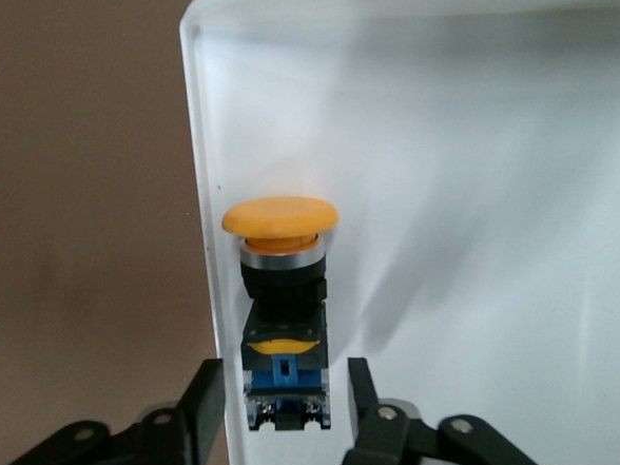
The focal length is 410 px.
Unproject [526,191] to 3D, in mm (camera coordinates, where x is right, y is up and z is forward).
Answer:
(101, 19, 189)

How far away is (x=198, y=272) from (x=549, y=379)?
0.650 feet

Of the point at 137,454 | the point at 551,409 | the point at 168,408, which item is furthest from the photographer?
the point at 551,409

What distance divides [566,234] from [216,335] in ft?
0.596

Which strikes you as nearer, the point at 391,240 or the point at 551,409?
the point at 391,240

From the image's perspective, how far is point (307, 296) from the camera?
17.6 cm

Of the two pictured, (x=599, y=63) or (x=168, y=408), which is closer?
(x=168, y=408)

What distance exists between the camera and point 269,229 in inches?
6.58

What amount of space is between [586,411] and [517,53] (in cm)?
19.0

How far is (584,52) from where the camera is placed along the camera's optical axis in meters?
0.173

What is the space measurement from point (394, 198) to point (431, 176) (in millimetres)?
20

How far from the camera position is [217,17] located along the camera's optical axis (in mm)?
176

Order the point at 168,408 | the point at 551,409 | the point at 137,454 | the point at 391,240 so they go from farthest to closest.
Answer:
the point at 551,409 > the point at 391,240 > the point at 168,408 > the point at 137,454

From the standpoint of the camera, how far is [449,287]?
20.2 centimetres

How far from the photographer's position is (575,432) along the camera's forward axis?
0.222 meters

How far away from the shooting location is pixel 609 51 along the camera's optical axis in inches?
6.80

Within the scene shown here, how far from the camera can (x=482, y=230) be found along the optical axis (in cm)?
19.4

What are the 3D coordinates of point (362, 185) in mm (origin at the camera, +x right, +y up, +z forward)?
(24, 22, 191)

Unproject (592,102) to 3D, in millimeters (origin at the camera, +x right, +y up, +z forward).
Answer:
(125, 58, 179)

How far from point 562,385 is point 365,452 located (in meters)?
0.176

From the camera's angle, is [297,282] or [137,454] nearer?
[137,454]

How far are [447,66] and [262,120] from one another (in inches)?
3.37

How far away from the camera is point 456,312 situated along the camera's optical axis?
0.675 ft
